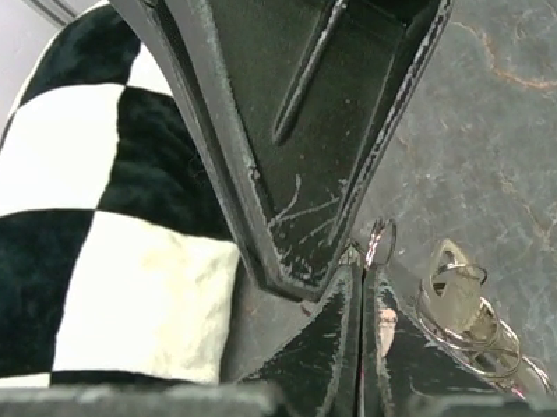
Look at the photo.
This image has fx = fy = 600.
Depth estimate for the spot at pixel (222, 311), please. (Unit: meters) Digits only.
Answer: 0.580
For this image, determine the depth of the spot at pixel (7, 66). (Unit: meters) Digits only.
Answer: 0.902
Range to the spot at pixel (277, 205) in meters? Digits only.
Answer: 0.135
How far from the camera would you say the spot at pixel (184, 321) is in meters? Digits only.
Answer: 0.551
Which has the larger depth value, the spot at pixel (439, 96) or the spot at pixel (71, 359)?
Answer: spot at pixel (439, 96)
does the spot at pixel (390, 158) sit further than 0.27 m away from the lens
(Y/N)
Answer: Y
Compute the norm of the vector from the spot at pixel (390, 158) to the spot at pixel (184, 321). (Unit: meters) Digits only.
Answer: 0.250
